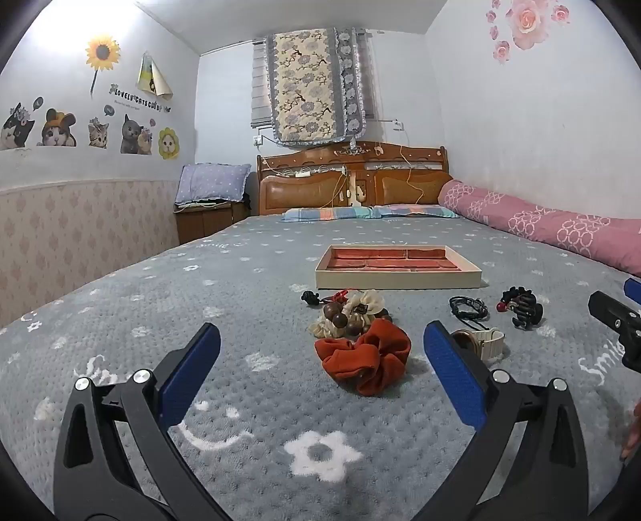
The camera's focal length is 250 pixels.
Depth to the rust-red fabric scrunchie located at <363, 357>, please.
19.3 cm.
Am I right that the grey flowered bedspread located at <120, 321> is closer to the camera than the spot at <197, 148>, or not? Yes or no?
Yes.
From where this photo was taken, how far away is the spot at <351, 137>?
193.9 cm.
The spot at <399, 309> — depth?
36.5 cm.
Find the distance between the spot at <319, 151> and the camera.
211.3 cm.
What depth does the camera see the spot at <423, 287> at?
42.8 cm.
